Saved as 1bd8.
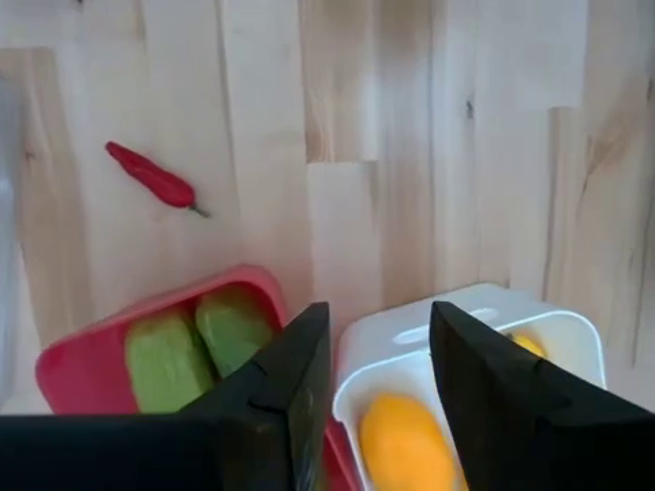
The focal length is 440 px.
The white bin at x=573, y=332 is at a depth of 22.9cm.
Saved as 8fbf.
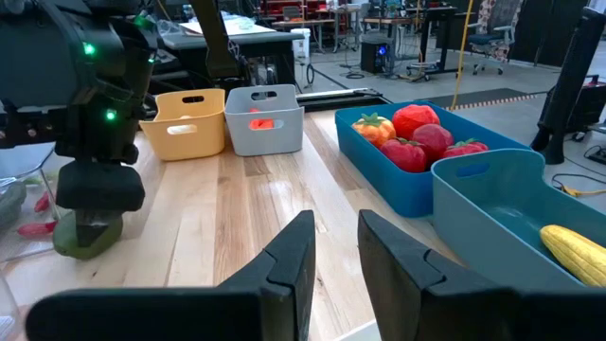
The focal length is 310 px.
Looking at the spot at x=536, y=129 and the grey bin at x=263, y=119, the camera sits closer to the grey bin at x=263, y=119.
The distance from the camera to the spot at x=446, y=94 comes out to 415.1cm.
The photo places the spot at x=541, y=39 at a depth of 524.3cm.
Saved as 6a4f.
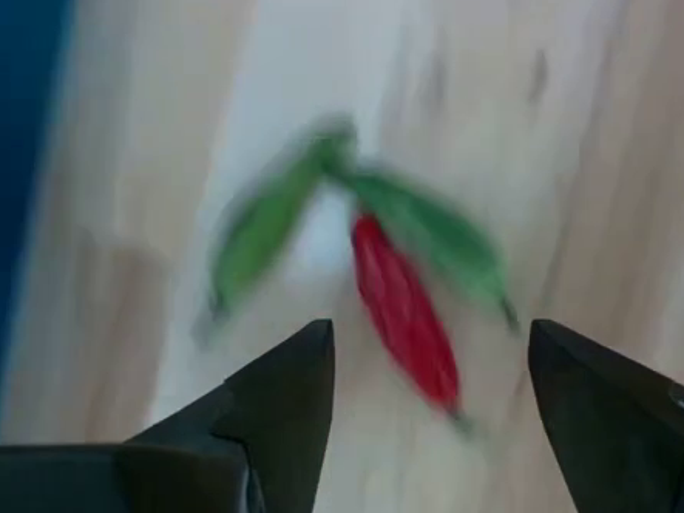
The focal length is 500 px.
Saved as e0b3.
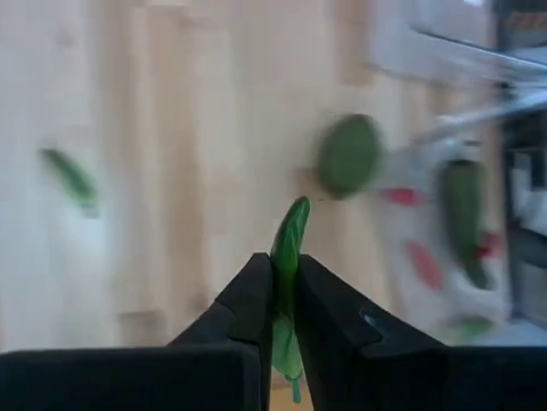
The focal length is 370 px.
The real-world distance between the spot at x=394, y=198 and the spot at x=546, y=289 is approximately 17.9cm.
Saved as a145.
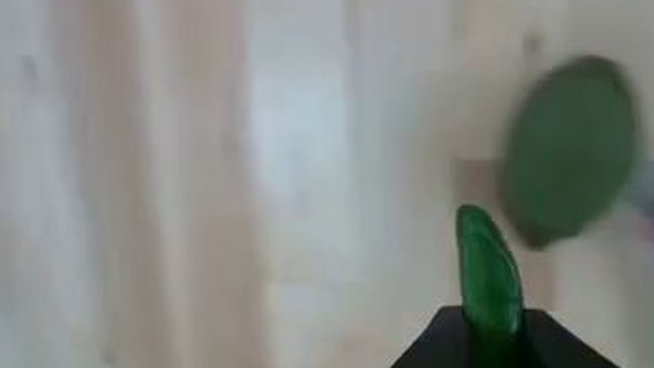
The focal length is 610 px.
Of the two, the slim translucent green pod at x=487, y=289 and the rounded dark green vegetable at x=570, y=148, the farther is the rounded dark green vegetable.
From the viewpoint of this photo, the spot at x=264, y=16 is 27.2cm away.
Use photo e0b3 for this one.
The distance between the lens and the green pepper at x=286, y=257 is 9.9cm.
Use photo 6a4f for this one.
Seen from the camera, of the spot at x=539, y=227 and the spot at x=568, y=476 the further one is the spot at x=539, y=227.
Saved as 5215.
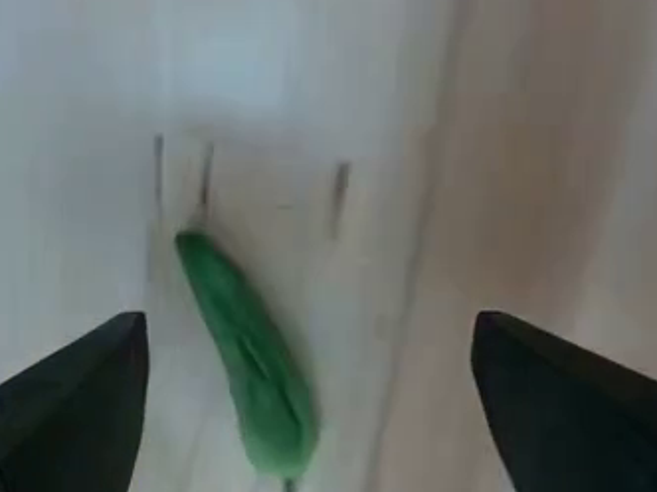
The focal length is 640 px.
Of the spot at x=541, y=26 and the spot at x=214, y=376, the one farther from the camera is the spot at x=214, y=376.
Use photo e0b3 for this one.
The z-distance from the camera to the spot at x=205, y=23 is 32.4cm.
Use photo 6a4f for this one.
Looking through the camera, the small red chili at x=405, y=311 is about 12.4cm away.
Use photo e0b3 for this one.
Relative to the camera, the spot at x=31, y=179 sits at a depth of 28.7cm.
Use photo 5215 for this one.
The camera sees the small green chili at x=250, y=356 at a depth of 13.1cm.
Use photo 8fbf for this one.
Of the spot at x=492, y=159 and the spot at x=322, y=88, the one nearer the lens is the spot at x=492, y=159.
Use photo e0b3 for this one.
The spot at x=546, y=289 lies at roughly 38.7cm from the camera.
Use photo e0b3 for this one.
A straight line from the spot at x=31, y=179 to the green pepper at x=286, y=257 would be 27.8cm long.
